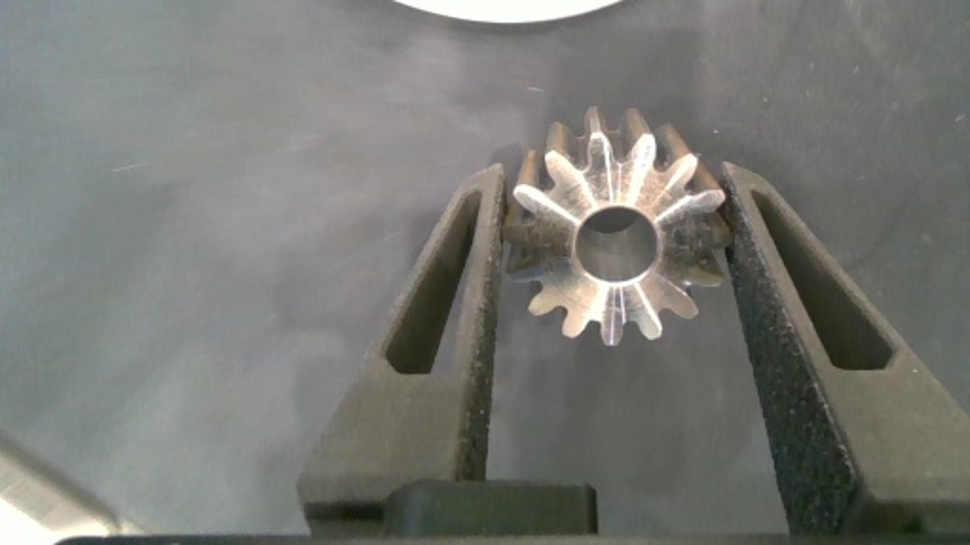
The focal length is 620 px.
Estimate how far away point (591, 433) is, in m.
0.183
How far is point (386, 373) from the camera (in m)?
0.075
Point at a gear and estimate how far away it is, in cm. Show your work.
Location: (585, 253)
Opposite edges: (601, 334), (637, 110)
Span in the image = √((637 - 601)² + (334 - 110)²) = 227 px
Actual span ≈ 4.4 cm
Distance from the camera = focal length × actual span / span in the image = 620 × 4.4 / 227 = 12.0 cm
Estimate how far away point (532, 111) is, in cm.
15.7
